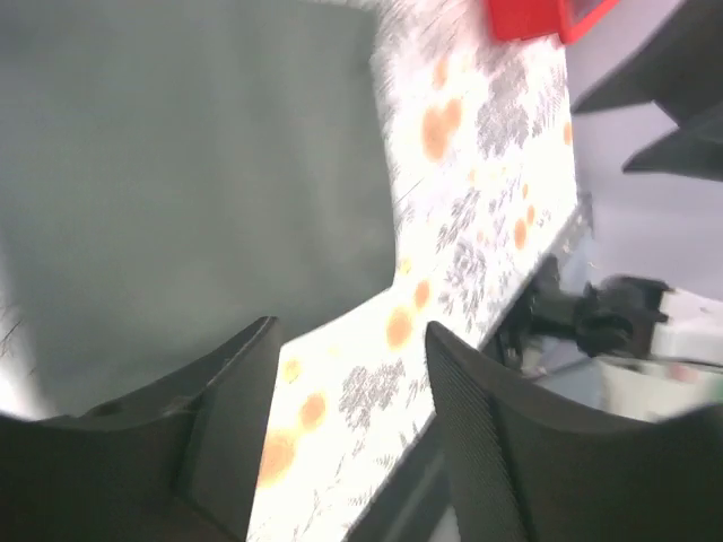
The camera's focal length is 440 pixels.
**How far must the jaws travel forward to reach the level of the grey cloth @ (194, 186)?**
Approx. 9.0cm.

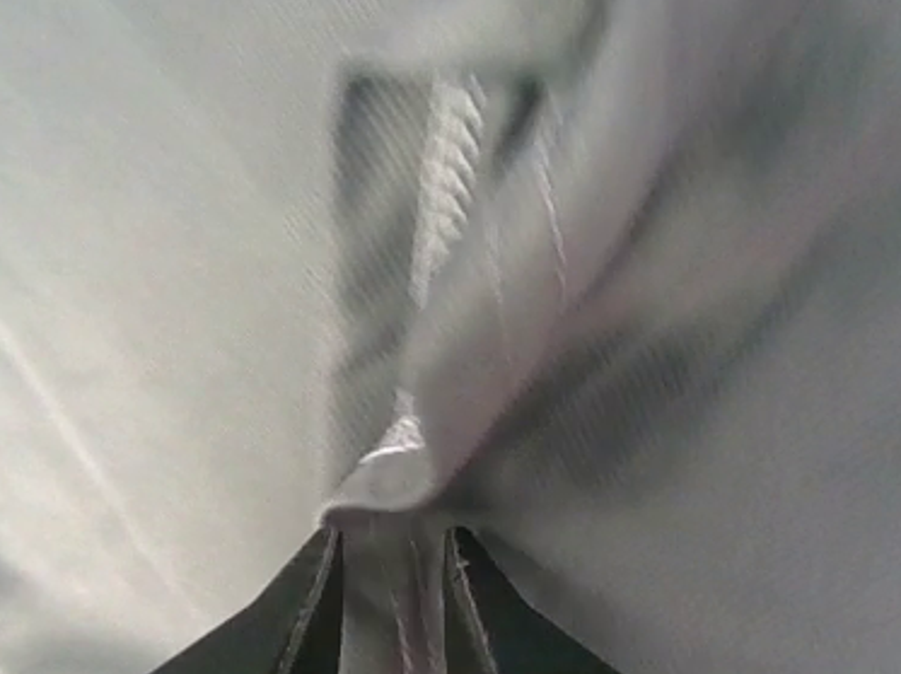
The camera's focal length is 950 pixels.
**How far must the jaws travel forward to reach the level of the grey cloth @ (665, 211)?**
Approx. 1.8cm.

